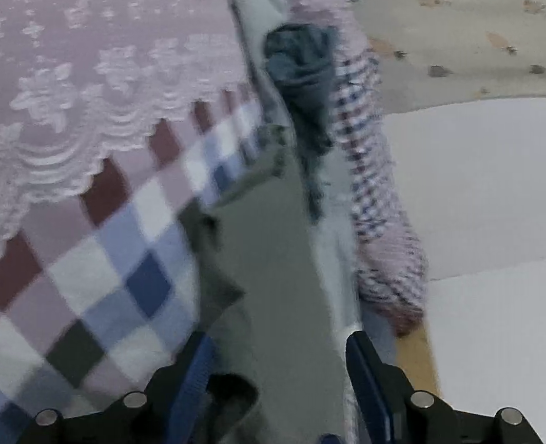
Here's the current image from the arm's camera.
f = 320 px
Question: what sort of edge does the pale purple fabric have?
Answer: it has a scalloped, lacy edge.

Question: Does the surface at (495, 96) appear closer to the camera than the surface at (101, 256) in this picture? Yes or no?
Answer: no

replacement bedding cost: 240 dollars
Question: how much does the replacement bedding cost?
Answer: it costs 240 dollars.

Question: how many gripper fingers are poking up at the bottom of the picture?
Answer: there are two gripper fingers.

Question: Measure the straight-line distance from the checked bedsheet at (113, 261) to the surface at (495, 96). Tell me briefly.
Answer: Approximately 164.1 cm.

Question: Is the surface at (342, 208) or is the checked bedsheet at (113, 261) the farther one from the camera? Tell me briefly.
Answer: The surface at (342, 208) is more distant.

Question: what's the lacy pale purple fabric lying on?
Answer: a checked cloth

